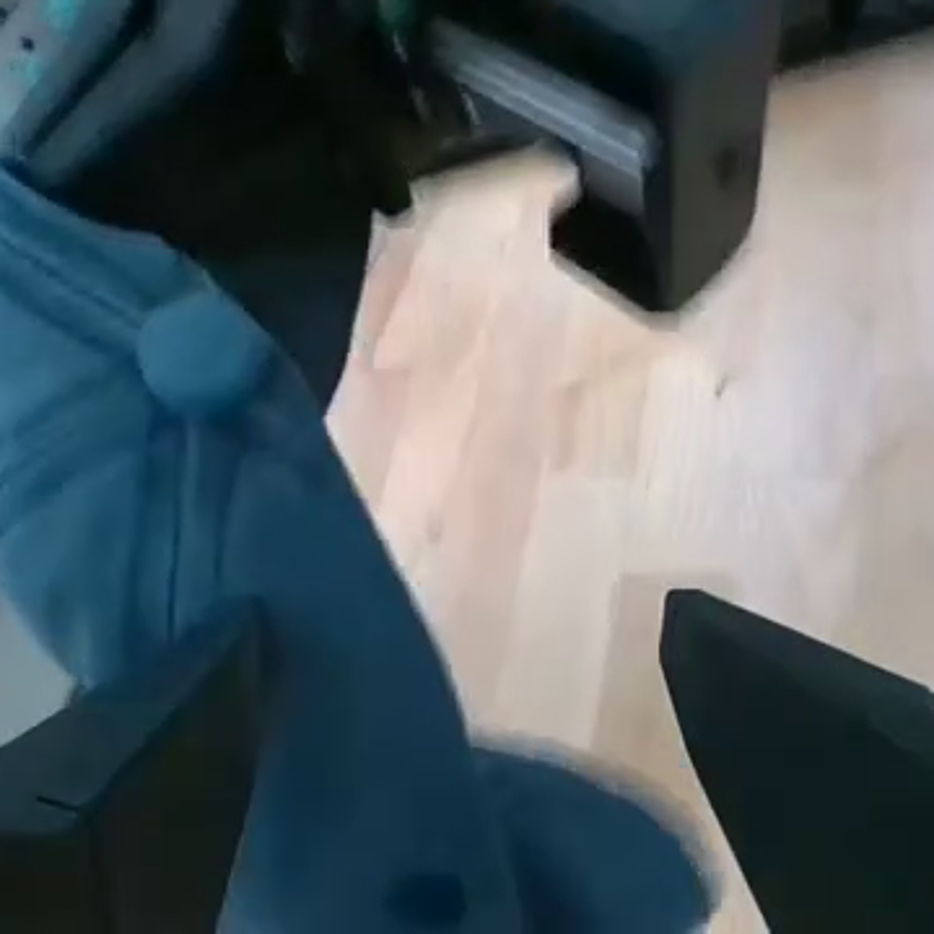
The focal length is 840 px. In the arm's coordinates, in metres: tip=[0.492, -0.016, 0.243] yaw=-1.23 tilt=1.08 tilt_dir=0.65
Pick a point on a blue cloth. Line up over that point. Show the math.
Blue cloth: pixel (169, 502)
Spot straight below the gripper: (772, 918)
Error right in the picture ≈ -0.028 m
Error up in the picture ≈ 0.012 m
Picture right, in the arm's axes = (cos(yaw), sin(yaw)) = (cos(-1.23), sin(-1.23)) = (0.334, -0.942)
Picture up, in the arm's axes = (-sin(yaw), cos(yaw)) = (0.942, 0.334)
Move = error right · picture right + error up · picture up = -0.028 · (0.334, -0.942) + 0.012 · (0.942, 0.334) = (0.002, 0.030) m
New position = tip + move = (0.492, -0.016) + (0.002, 0.030) = (0.494, 0.014) m
Distance to move = √(0.002² + 0.030²) = 0.030 m
Lined up to begin with (within 0.02 m)? 0.030 ≥ 0.02, so no
